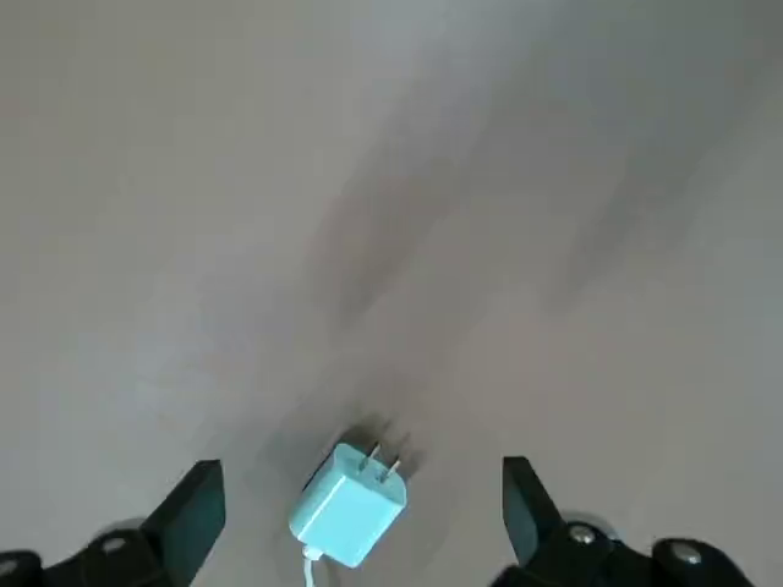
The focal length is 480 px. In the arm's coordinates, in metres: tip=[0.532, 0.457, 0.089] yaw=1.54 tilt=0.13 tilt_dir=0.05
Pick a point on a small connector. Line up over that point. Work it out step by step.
Small connector: at (355, 495)
Going straight down, the gripper lands at: (374, 365)
Offset right in the image ≈ -0.009 m
Offset up in the image ≈ -0.055 m
Image right, in the arm's axes = (cos(yaw), sin(yaw)) = (cos(1.54), sin(1.54)) = (0.031, 1.000)
Image up, in the arm's axes = (-sin(yaw), cos(yaw)) = (-1.000, 0.031)
Move = offset right · image right + offset up · image up = -0.009 · (0.031, 1.000) + (-0.055) · (-1.000, 0.031) = (0.055, -0.011) m
Target = tip + move = (0.532, 0.457) + (0.055, -0.011) = (0.587, 0.446) m
Length of the move = √(0.055² + (-0.011)²) = 0.056 m
Lined up to begin with (within 0.02 m)? 0.056 ≥ 0.02, so no
